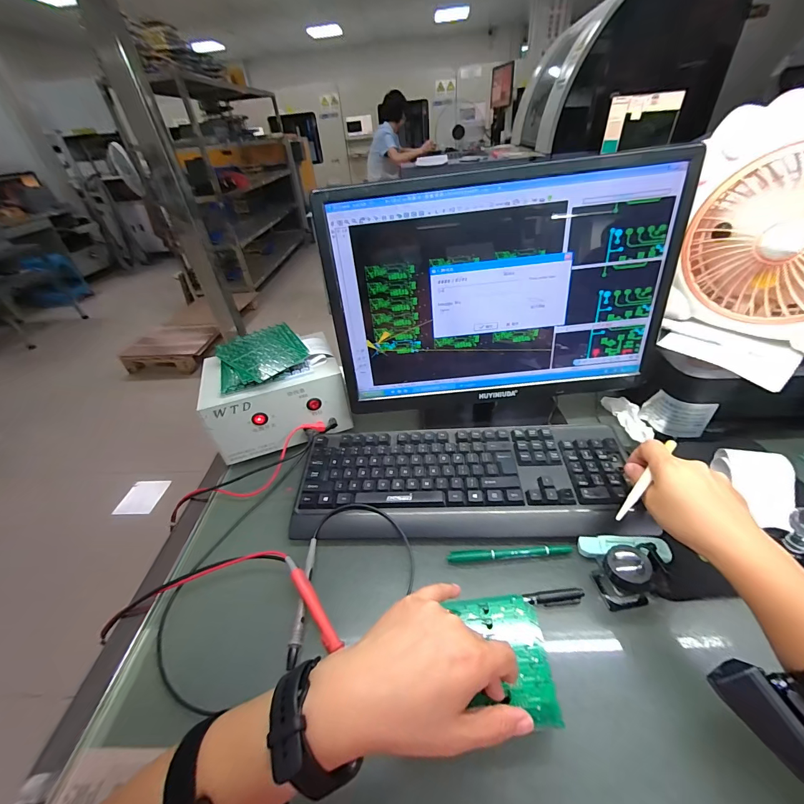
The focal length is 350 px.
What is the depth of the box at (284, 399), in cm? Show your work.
Edges: (198, 415), (342, 374)
Real size parallel to the image plane ≈ 24.4 cm
Size in the image = √((342 - 198)² + (415 - 374)²) = 150 px
Distance = focal length × real size / size in the image = 350 × 24.4 / 150 = 56.9 cm
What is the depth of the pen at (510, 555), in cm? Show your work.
Edges: (447, 558), (573, 548)
Real size parallel to the image plane ≈ 14.5 cm
Size in the image = √((573 - 447)² + (558 - 548)²) = 126 px
Distance = focal length × real size / size in the image = 350 × 14.5 / 126 = 40.3 cm
